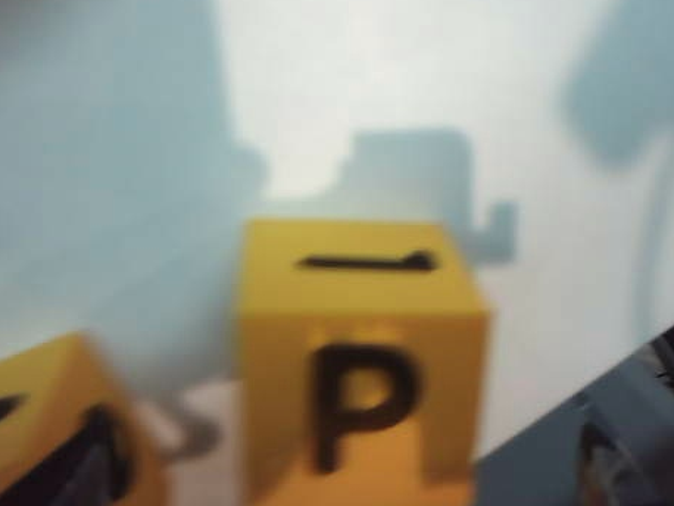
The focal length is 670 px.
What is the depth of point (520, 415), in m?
0.205
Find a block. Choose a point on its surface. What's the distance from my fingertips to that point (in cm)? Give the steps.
Where the fingertips would meet: at (343, 447), depth ~ 9.5 cm
Block: at (361, 316), depth ~ 12.9 cm
Forward = object depth - fingertip depth = 12.9 - 9.5 = 3.4 cm
Right of the fingertips ~ 0.0 cm
Down from the fingertips ~ -1.1 cm
Total distance = sqrt(forward**2 + right**2 + down**2) = sqrt(3.4**2 + 0.0**2 + (-1.1)**2) = 3.6 cm
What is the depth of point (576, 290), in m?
0.194
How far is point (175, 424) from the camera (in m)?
0.186
